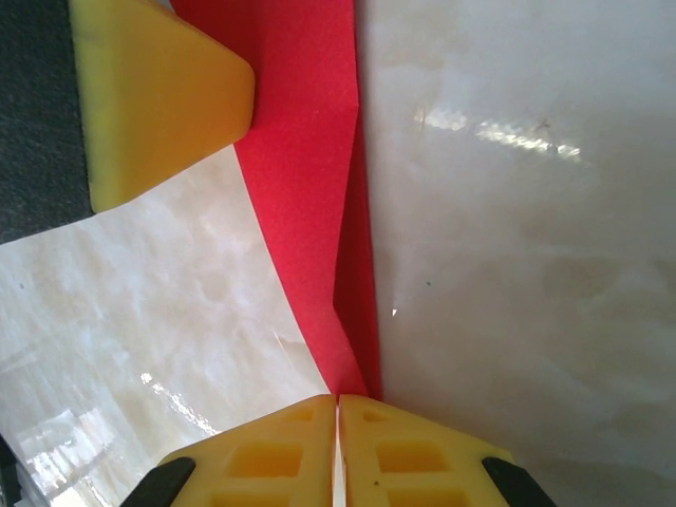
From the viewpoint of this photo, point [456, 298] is 2.9in away.
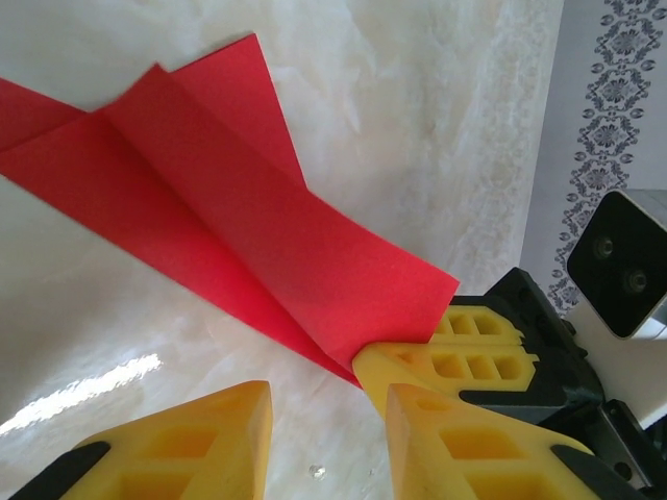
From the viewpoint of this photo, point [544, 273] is 25.1in away.
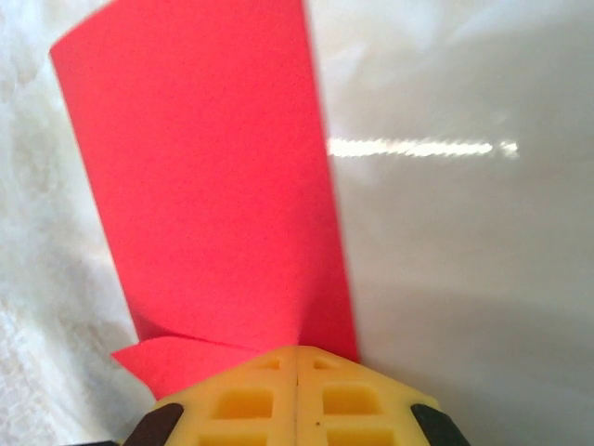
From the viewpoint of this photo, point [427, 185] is 2.5in away.
